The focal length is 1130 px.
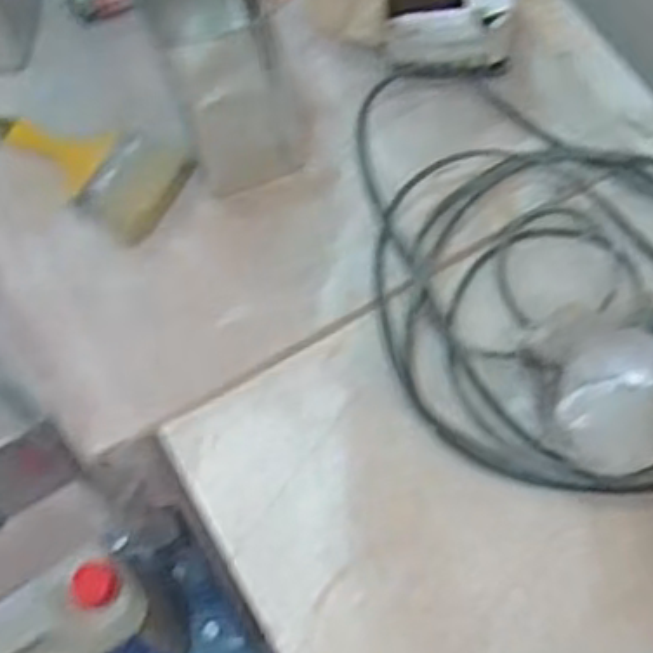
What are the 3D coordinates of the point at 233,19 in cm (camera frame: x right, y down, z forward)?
(-8.2, -27.1, 99.5)

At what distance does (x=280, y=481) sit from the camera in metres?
1.025

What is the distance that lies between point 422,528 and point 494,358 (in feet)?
0.551

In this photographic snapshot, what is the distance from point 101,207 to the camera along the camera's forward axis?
1.107 metres

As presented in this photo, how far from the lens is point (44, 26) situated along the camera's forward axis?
3.980ft

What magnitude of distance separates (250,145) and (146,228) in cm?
13.4

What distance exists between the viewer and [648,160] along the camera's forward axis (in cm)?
109.8

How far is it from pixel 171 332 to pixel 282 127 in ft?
0.722

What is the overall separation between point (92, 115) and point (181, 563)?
0.523m

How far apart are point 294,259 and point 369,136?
148mm

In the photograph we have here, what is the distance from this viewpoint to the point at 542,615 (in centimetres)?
94.6

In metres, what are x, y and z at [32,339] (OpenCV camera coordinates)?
(-0.278, 0.011, 1.096)

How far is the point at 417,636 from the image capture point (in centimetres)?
95.6

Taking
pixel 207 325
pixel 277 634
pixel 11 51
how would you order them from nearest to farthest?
pixel 277 634, pixel 207 325, pixel 11 51

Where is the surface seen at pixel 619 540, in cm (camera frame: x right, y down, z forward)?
(25.3, 18.5, 98.0)

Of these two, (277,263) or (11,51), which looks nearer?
(277,263)

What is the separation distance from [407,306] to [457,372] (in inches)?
3.01

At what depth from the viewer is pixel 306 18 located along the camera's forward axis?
109.6 cm

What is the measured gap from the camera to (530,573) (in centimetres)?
96.0

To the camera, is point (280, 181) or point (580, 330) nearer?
point (580, 330)

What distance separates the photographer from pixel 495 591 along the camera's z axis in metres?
0.957

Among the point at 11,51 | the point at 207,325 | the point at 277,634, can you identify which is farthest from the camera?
the point at 11,51

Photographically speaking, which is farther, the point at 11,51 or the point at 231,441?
the point at 11,51
